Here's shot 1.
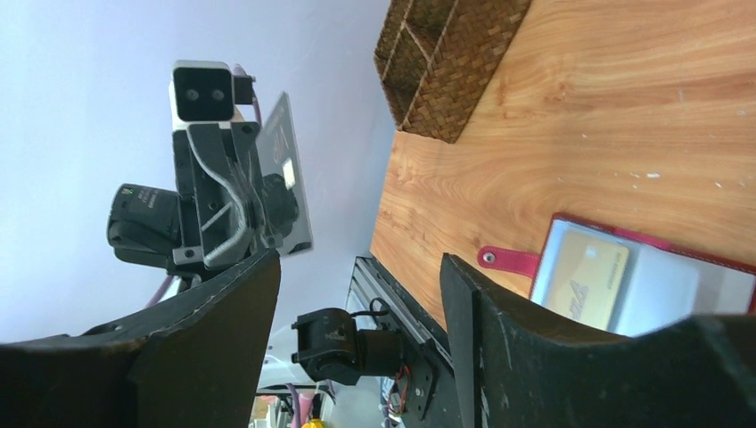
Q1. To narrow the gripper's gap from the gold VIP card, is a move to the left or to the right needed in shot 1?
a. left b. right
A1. b

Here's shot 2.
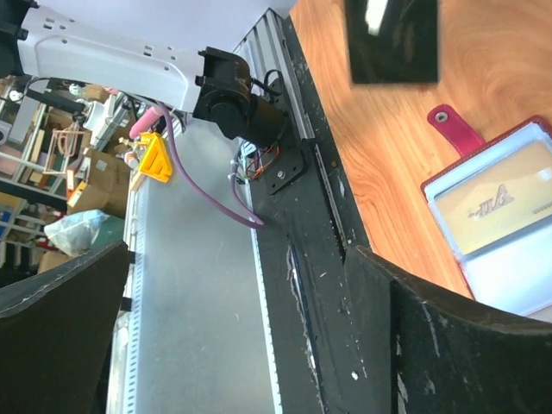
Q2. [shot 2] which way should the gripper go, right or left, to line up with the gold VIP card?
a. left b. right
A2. b

